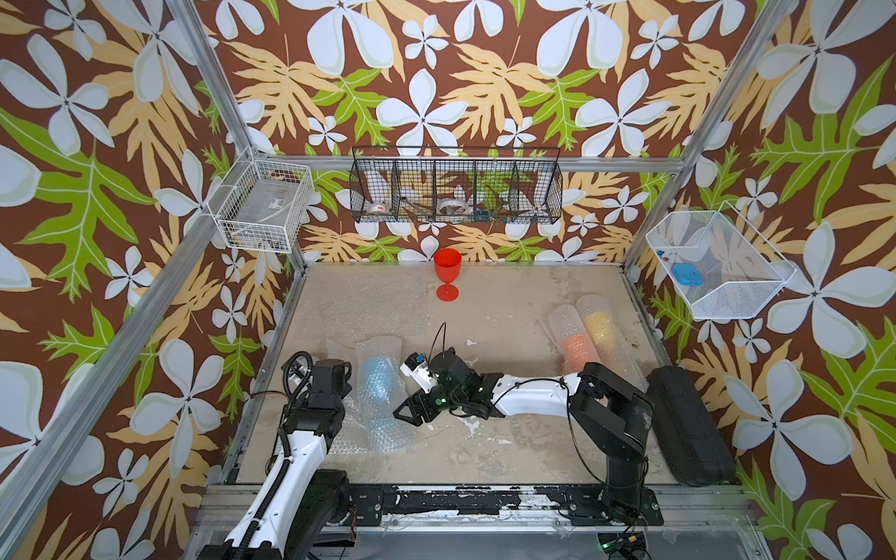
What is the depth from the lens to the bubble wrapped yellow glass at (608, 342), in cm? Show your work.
Edge pixels: (592, 350), (625, 335)
True size ≈ 9.5 cm
Size in pixels = √((625 - 592)² + (350 - 335)²) = 36 px
Focal length ≈ 340 px
Distance from the camera = focal length × true size / size in pixels = 340 × 9.5 / 36 = 89.7 cm
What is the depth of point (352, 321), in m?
1.071
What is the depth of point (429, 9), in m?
0.696
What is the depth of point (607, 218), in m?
1.124
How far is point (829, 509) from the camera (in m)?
0.592
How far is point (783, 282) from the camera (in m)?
0.670
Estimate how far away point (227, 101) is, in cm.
81.5
